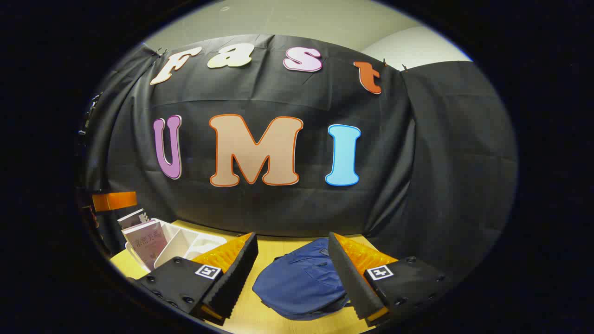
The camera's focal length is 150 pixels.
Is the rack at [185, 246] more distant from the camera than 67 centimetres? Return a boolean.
False

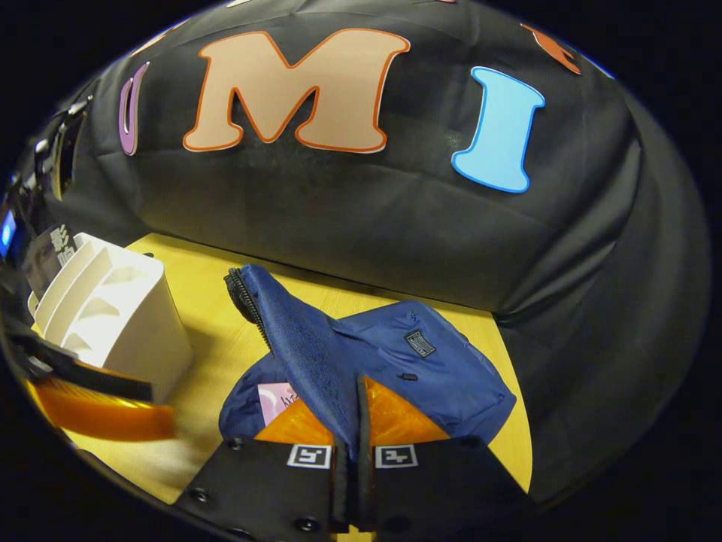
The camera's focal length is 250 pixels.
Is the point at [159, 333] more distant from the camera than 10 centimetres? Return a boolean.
True

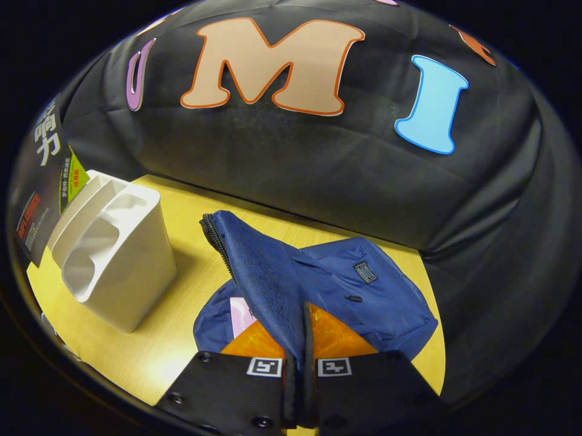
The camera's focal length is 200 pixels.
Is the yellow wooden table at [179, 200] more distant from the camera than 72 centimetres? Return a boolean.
False

